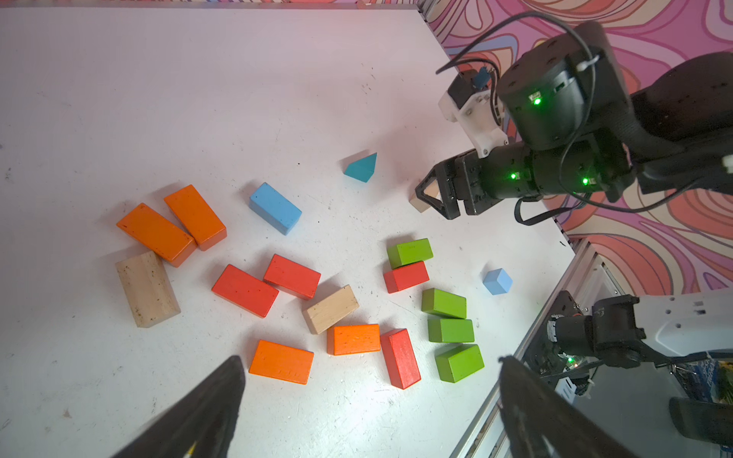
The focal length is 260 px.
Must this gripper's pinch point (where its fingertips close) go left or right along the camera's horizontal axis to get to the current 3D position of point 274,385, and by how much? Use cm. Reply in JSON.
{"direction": "left", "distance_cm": 10.1}

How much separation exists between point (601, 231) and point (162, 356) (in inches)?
33.87

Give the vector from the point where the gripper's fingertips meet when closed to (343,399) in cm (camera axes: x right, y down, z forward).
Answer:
(-2.9, 14.1, 20.4)

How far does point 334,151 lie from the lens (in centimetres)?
40.8

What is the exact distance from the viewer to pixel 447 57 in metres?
0.653

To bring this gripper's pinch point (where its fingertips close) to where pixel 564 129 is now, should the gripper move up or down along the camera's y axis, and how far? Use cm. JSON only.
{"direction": "up", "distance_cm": 12.2}

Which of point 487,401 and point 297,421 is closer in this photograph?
point 297,421

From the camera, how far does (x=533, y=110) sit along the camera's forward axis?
0.675 ft

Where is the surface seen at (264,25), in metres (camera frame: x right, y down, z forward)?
(-0.176, -0.318, 0.435)

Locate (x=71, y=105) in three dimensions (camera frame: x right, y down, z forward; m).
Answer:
(-0.325, -0.123, 0.281)

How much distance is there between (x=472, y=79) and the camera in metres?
0.292

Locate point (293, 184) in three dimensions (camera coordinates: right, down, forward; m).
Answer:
(-0.105, -0.053, 0.361)

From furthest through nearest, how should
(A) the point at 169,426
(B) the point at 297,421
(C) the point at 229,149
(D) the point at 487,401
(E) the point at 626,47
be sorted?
(E) the point at 626,47, (D) the point at 487,401, (C) the point at 229,149, (B) the point at 297,421, (A) the point at 169,426

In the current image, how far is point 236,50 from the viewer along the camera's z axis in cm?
39.5

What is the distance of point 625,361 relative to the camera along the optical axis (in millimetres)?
373

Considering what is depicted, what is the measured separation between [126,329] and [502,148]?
42.0 centimetres

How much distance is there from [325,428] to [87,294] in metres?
0.266

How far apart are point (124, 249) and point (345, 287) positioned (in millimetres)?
232

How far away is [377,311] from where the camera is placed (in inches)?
13.87

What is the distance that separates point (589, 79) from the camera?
0.182 meters

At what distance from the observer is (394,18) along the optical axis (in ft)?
2.005

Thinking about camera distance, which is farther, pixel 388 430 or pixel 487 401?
pixel 487 401

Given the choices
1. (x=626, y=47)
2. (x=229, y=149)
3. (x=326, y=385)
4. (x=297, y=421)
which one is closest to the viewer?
(x=297, y=421)

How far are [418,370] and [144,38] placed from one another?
0.540 metres

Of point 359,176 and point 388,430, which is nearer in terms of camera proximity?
point 388,430

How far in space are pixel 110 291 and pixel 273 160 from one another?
0.217 m

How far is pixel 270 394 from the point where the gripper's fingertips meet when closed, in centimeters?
23.6
